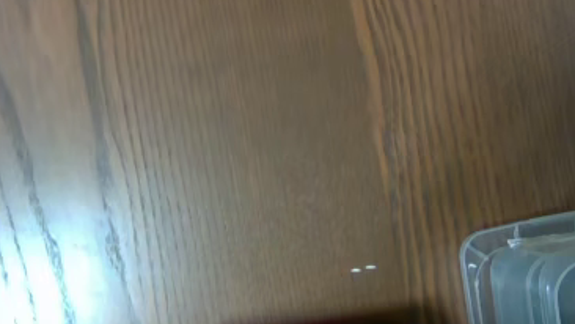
Pixel [325, 77] is at a depth of 14.6 inches.
The direct distance between pixel [131, 254] and pixel [325, 77] works out to 7.3 inches.
The photo places pixel [253, 225] at a depth of 14.2 inches.
The straight-line distance between pixel [65, 206] and pixel [253, 225] is 5.2 inches.
